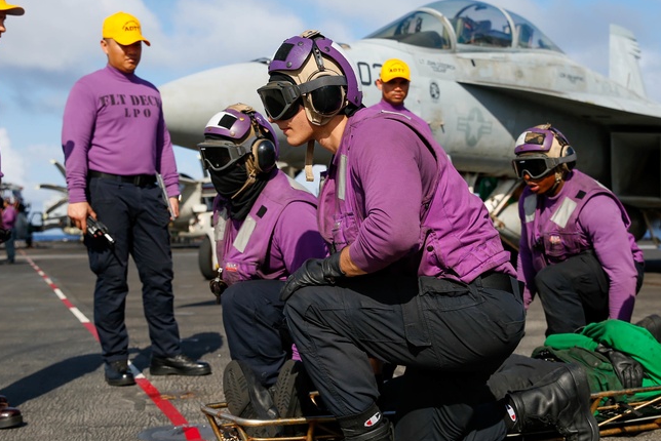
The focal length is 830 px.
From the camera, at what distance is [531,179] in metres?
4.54

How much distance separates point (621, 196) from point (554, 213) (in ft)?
25.6

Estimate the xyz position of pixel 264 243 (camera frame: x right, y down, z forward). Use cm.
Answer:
(-29, 10, 367)

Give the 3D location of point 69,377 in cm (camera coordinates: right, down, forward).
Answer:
(-162, 98, 531)

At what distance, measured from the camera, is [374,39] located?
33.2ft

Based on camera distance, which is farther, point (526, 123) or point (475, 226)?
point (526, 123)

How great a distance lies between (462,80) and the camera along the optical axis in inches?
394

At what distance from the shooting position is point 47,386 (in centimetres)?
505

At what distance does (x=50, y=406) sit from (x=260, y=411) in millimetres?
1759

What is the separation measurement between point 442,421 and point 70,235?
196 feet

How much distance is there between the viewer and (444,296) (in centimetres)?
264

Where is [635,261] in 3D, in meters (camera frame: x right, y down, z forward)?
(1.78, 0.24, 4.73)

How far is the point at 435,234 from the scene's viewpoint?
2680 mm

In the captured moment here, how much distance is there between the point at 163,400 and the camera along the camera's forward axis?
176 inches

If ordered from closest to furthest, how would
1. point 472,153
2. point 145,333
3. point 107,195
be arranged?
1. point 107,195
2. point 145,333
3. point 472,153

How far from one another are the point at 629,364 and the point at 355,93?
173 centimetres

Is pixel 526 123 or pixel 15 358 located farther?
pixel 526 123

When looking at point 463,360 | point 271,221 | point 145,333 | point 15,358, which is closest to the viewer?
point 463,360

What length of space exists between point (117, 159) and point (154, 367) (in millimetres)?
1315

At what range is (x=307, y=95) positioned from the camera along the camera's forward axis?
2785 millimetres

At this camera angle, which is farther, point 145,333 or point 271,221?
point 145,333

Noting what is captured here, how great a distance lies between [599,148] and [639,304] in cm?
366

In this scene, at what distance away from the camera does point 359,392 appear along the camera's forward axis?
2.62m
